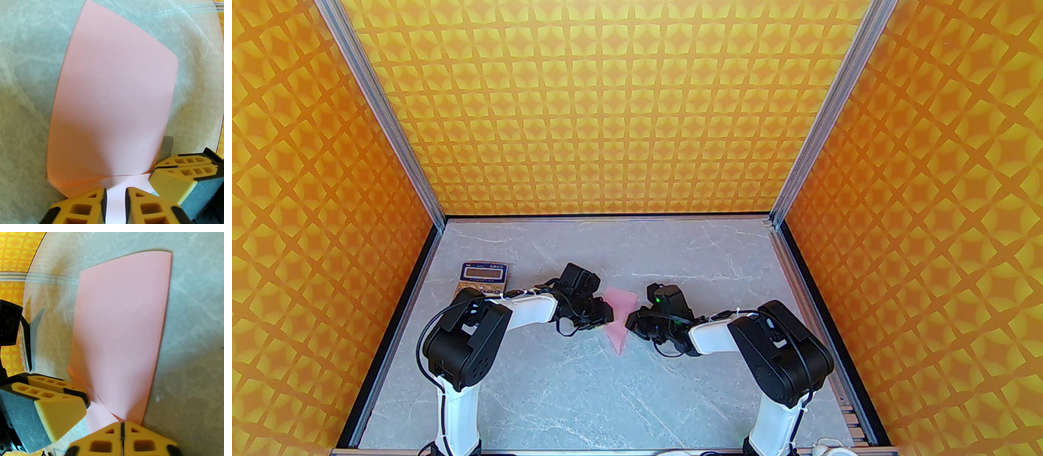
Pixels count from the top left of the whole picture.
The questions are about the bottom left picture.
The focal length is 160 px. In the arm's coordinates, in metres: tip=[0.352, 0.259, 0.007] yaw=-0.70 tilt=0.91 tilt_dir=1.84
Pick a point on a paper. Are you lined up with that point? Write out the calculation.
Paper: at (120, 334)
Spot straight below the gripper: (128, 421)
Offset right in the picture ≈ -0.006 m
Offset up in the picture ≈ 0.055 m
Picture right, in the arm's axes = (cos(yaw), sin(yaw)) = (cos(-0.70), sin(-0.70)) = (0.765, -0.644)
Picture up, in the arm's axes = (-sin(yaw), cos(yaw)) = (0.644, 0.765)
Move = offset right × picture right + offset up × picture up = -0.006 × (0.765, -0.644) + 0.055 × (0.644, 0.765) = (0.031, 0.046) m
Target = tip + move = (0.352, 0.259) + (0.031, 0.046) = (0.383, 0.305) m
Length of the move = √(0.031² + 0.046²) = 0.055 m
Lined up (within 0.02 m)? 0.055 ≥ 0.02, so no
